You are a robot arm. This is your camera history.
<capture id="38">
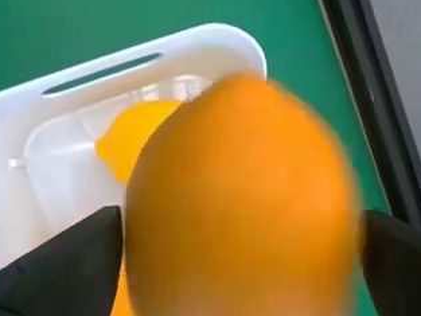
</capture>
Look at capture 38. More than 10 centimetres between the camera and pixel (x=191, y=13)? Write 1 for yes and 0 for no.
1

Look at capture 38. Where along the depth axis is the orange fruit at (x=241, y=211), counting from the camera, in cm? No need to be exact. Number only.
9

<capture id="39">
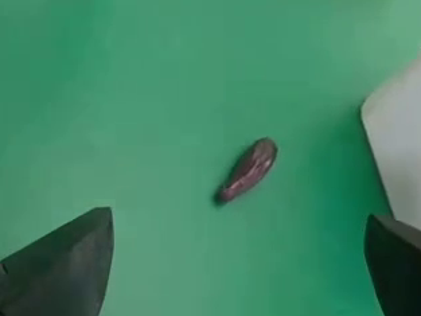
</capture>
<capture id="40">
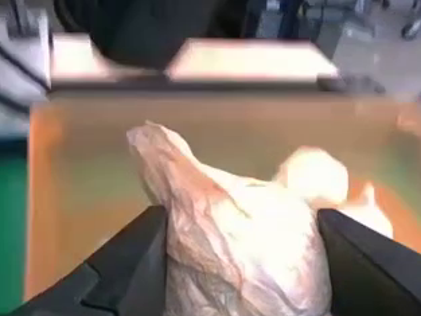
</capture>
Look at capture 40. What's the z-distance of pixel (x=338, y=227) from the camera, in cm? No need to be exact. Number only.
10

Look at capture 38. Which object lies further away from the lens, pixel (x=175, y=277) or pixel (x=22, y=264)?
pixel (x=175, y=277)

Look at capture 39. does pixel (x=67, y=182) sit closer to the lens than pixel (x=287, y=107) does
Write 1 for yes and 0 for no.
1

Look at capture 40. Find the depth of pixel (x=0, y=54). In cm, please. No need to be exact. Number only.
29

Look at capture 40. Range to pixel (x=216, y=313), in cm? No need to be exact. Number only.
9

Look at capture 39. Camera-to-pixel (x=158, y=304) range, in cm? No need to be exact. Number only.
26

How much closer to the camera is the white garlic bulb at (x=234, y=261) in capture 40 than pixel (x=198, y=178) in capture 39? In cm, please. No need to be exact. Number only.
21

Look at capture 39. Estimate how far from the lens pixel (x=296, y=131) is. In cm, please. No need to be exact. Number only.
34

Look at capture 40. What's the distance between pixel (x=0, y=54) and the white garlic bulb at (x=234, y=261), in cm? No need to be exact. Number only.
27

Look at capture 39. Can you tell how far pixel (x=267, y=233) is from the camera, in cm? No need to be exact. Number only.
30

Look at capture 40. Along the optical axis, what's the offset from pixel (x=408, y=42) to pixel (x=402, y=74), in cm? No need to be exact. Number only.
-50

